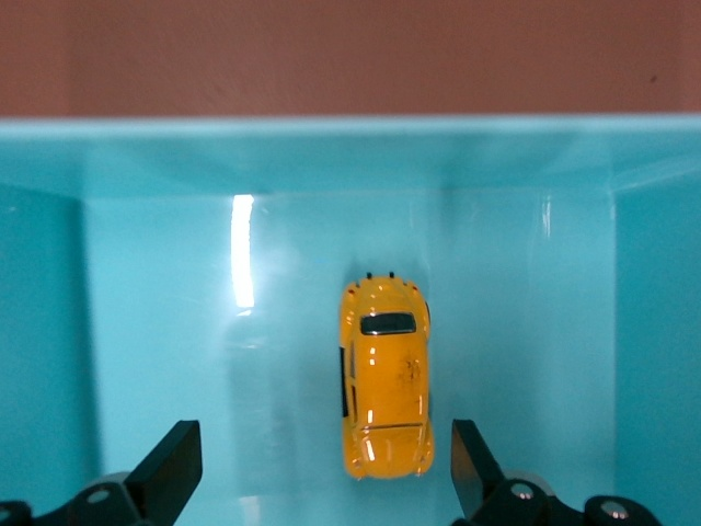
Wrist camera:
State the distance between the gripper fingertips and the car seen at (386, 378).
[A] 0.7 cm [B] 2.2 cm [C] 1.2 cm [D] 3.9 cm
[D]
